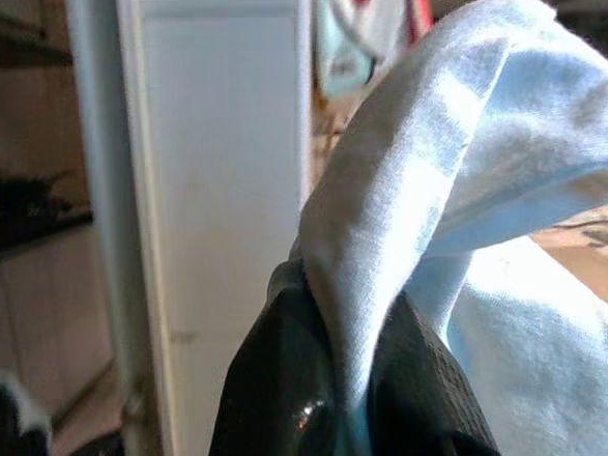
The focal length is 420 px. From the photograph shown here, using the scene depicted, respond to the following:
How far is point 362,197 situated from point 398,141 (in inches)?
0.42

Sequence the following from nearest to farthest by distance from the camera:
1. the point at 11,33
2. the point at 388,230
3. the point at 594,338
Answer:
the point at 388,230 → the point at 594,338 → the point at 11,33

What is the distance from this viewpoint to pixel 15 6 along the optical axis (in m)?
0.84

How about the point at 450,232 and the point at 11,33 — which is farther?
the point at 11,33

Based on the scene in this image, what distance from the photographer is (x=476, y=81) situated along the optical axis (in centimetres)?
7.0

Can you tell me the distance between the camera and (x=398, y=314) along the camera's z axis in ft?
0.21

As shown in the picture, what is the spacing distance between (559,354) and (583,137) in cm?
5.3

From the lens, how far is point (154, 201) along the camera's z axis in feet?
1.11

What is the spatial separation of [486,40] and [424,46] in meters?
0.01

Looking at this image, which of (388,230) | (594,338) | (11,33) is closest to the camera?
(388,230)

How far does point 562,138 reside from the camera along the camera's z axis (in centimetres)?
7.5

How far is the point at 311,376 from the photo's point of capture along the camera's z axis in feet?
0.19

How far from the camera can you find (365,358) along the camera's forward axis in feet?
0.20

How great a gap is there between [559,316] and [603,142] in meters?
0.05

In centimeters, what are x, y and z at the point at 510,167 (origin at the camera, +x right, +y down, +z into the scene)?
(3.7, -1.1, 7.7)

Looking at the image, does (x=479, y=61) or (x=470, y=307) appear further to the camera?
(x=470, y=307)

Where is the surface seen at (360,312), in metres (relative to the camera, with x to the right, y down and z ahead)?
(0.008, 0.012, 0.061)

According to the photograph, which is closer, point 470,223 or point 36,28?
point 470,223

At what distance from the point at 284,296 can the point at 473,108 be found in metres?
0.04

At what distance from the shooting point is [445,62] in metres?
0.07

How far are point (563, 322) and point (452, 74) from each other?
6.9 centimetres

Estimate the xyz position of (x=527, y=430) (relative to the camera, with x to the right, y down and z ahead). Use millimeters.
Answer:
(49, 44, 92)

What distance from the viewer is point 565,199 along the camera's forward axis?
77 millimetres
